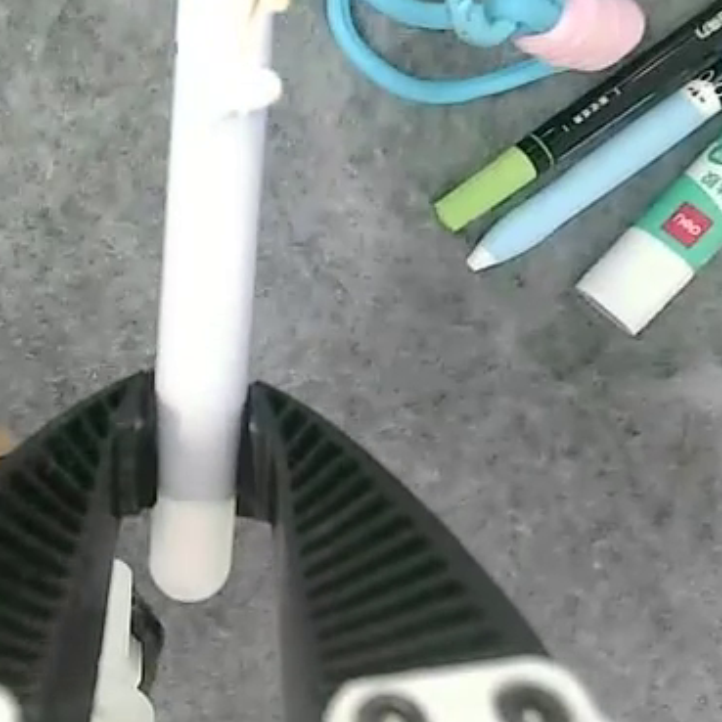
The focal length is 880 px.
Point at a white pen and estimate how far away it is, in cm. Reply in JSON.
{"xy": [220, 92], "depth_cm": 11.2}
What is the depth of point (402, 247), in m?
0.231
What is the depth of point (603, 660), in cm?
27.2
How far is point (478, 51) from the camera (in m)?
0.221
